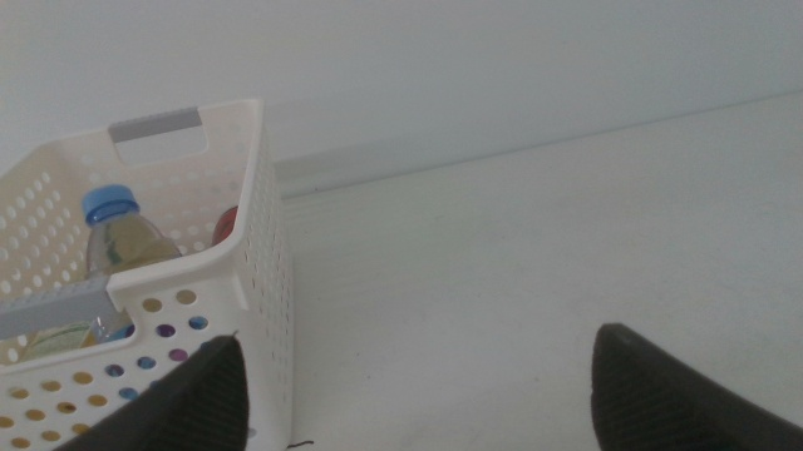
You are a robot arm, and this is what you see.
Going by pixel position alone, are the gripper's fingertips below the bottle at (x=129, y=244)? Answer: yes
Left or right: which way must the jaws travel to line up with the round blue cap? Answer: left
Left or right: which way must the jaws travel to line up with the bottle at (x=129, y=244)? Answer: left
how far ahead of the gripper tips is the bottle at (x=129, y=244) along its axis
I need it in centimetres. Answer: 23.6
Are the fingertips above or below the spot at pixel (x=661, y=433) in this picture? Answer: above
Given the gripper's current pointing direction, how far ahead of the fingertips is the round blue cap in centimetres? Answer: 26.8
